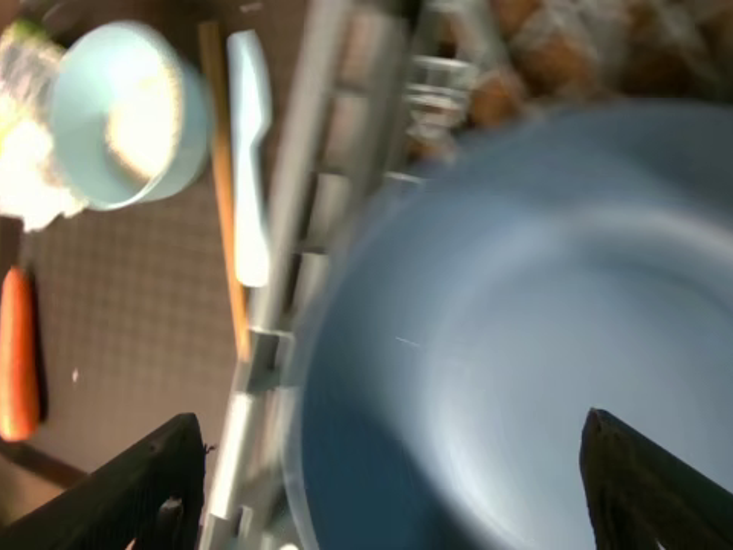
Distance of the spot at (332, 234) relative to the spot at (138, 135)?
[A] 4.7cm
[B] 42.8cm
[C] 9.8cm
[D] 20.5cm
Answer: [D]
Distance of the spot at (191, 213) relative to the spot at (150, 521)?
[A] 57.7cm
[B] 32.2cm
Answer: [B]
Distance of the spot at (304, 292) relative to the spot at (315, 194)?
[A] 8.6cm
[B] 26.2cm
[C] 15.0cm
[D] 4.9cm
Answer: [D]
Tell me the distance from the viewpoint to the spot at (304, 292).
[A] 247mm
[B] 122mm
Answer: [A]
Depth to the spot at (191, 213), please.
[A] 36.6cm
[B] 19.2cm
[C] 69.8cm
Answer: [A]
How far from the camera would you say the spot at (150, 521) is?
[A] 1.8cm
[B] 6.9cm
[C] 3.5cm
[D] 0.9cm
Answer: [B]
